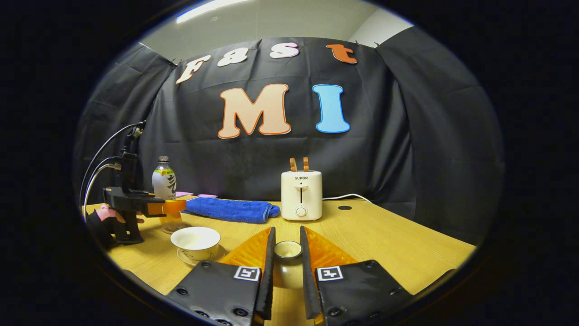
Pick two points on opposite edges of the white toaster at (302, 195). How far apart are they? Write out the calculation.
True span ≈ 12.3 cm
Edges: (281, 195), (321, 195)
Span in the image = 321 − 281 = 40 px
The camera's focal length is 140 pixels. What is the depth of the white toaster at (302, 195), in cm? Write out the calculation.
Depth = focal length × true span ÷ span in the image = 140 × 12.3 ÷ 40 = 43.0 cm
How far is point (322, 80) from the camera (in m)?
0.664
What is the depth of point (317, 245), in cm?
10.3
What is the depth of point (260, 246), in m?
0.103
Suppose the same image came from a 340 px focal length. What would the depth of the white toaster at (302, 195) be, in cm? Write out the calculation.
Depth = focal length × true span ÷ span in the image = 340 × 12.3 ÷ 40 = 104.5 cm
